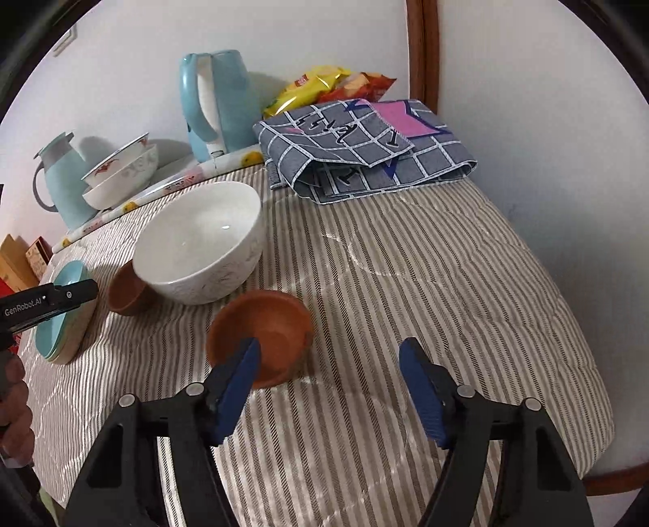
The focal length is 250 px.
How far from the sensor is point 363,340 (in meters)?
0.170

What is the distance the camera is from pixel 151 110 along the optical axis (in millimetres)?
354

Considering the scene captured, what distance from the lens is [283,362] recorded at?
0.157 meters

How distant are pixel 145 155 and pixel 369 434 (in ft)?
1.717

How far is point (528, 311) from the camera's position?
16.6cm

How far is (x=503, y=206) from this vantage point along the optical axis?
0.363 metres

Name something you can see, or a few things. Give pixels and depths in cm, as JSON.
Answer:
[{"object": "white bowl", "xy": [199, 247], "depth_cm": 22.1}, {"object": "folded checked cloth", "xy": [365, 150], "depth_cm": 28.3}]

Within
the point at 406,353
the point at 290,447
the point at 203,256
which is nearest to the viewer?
the point at 406,353

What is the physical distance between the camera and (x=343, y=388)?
151 millimetres

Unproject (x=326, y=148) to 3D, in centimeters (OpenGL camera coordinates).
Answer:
(-0.4, 15.2, -27.0)

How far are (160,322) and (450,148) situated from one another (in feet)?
1.268

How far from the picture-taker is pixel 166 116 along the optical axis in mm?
380

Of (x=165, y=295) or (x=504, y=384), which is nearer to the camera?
(x=504, y=384)

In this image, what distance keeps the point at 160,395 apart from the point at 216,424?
0.468 ft

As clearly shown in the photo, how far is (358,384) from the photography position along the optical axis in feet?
0.496

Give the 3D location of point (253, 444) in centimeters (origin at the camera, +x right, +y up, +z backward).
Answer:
(-4.9, -10.9, -13.0)

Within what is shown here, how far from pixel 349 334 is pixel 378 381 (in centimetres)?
4.0

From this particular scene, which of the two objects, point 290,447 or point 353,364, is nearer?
point 290,447
